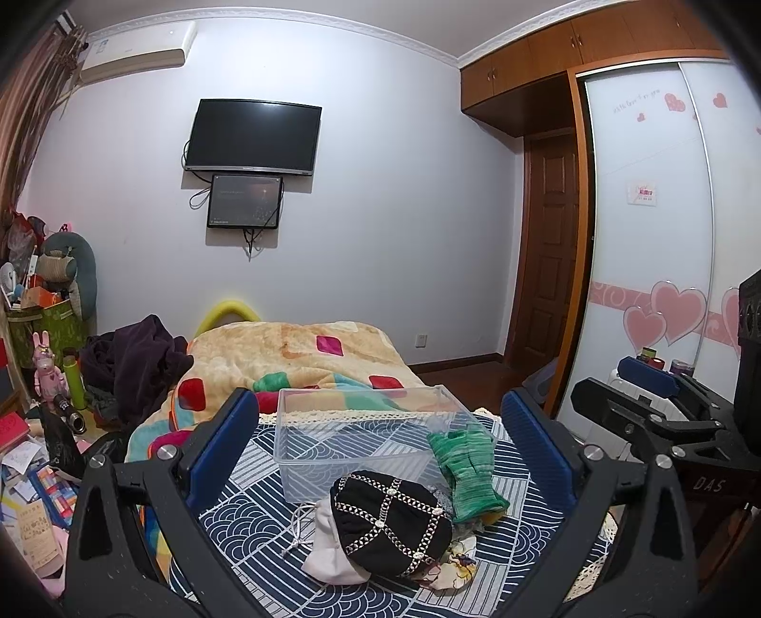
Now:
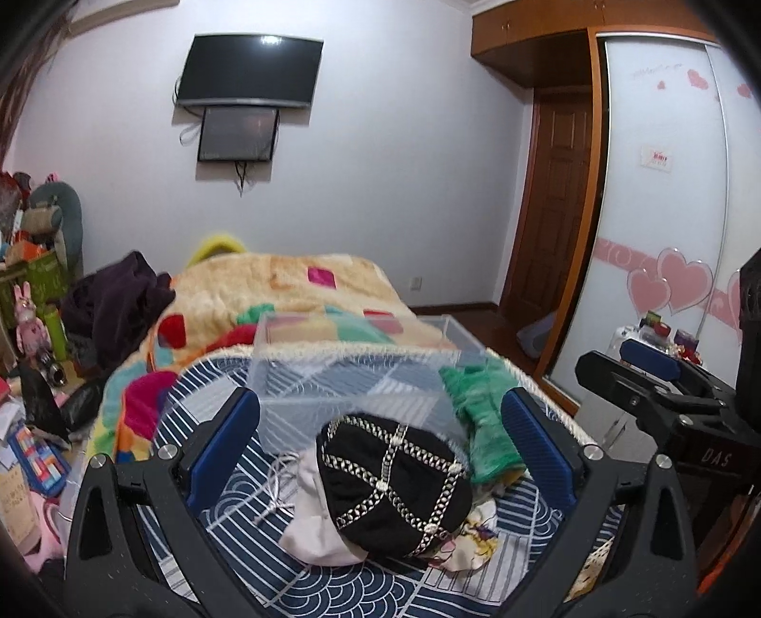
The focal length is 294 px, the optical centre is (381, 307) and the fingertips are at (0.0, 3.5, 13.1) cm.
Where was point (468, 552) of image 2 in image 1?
[451, 575]
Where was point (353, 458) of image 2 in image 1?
[358, 504]
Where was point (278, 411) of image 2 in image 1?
[297, 471]
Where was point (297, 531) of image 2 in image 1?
[315, 559]
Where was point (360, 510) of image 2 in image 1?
[363, 541]
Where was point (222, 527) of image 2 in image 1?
[255, 558]
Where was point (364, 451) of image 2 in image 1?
[367, 499]
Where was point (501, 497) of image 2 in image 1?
[481, 533]
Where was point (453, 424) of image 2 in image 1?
[441, 478]
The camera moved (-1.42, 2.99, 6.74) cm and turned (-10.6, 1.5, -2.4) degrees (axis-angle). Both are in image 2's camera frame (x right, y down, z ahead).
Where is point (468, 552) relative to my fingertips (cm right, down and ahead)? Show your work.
In image 1: (451, 575)
Lens distortion: too large to triangulate
Depth ≈ 14.7 cm
Right of the camera ≈ 6.2 cm
Down from the camera ≈ 17.5 cm
Offset = (right, down, depth) - fingertips = (6.2, 17.5, 14.7) - (0.0, 3.5, 13.1) = (6.2, 14.0, 1.6) cm
Is that point where the fingertips would close? no
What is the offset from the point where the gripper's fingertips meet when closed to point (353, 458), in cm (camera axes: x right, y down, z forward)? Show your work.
In image 1: (358, 504)
Lens distortion: too large to triangulate
Depth ≈ 17.4 cm
Right of the camera ≈ -1.8 cm
Down from the camera ≈ 9.9 cm
Offset = (right, down, depth) - fingertips = (-1.8, 9.9, 17.4) - (0.0, 3.5, 13.1) = (-1.8, 6.4, 4.3) cm
Is that point where the fingertips would close? no
